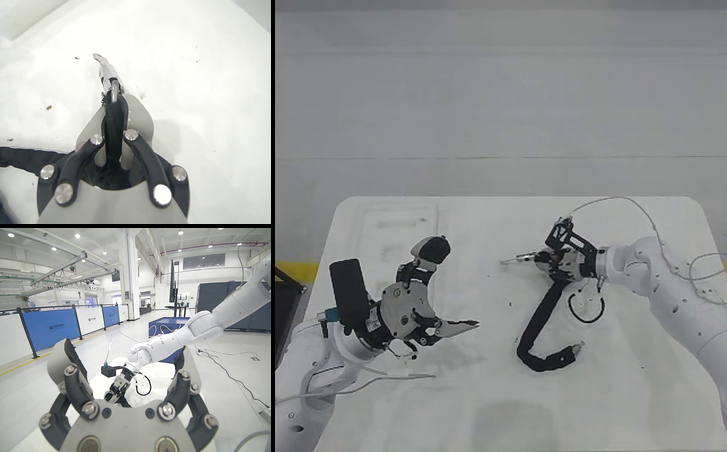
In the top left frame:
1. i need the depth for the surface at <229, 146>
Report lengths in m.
0.148 m
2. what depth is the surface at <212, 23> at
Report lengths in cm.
17.6 cm
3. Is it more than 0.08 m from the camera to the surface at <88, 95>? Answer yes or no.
Yes
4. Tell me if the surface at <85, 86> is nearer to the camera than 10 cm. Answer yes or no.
No
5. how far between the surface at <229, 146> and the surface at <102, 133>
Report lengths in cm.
13.6 cm
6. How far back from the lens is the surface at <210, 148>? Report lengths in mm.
149 mm
